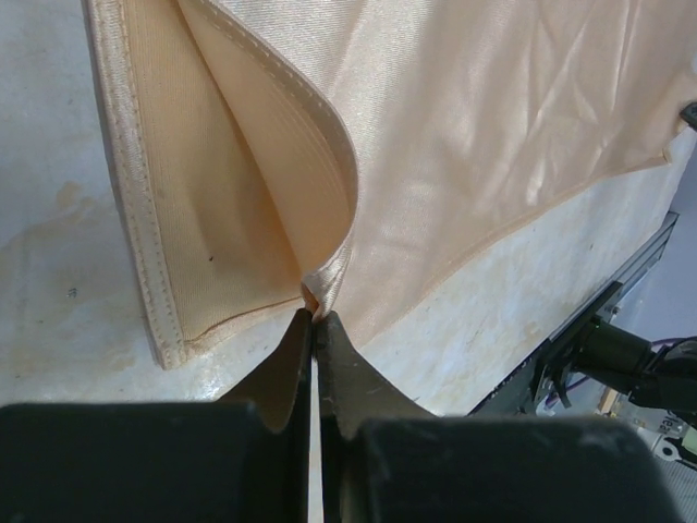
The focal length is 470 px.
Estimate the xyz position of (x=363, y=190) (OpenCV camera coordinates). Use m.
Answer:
(0.005, -0.028, 0.183)

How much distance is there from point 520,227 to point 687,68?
0.278 metres

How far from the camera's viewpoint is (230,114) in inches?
5.05

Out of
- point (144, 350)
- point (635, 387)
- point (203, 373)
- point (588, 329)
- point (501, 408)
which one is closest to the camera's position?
point (144, 350)

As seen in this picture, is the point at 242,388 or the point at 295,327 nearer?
the point at 242,388

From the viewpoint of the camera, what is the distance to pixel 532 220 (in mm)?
317

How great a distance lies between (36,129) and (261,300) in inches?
3.49

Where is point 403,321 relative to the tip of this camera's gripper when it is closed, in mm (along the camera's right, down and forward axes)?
(38, 12, 99)

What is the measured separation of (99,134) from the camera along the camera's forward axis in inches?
4.16

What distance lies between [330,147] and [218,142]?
3.1cm

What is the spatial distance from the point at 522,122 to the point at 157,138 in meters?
0.198

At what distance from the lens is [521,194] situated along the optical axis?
11.28 inches

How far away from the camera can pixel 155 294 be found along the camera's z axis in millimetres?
134

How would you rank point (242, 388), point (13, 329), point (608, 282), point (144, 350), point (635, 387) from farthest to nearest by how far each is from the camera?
point (608, 282) > point (635, 387) > point (144, 350) > point (13, 329) > point (242, 388)

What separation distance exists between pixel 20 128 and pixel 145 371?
7.9 centimetres

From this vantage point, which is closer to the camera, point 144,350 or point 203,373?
point 144,350

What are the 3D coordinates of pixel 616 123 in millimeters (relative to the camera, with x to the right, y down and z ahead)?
(194, -100, 353)

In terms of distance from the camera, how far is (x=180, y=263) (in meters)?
0.135

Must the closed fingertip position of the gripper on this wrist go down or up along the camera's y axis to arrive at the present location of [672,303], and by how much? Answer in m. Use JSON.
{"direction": "down", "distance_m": 0.046}

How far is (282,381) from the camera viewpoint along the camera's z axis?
0.291 feet

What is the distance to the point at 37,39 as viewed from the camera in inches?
3.55

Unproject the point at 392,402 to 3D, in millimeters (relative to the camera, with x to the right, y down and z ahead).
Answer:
(7, 24, 81)

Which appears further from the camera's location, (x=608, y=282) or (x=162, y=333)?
(x=608, y=282)

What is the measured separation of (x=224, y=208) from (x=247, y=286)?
31mm

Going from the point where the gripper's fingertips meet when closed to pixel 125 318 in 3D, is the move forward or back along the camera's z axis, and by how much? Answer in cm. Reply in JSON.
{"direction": "back", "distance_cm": 1.9}

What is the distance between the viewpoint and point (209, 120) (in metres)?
0.125

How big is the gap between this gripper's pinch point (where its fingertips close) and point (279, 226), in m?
0.035
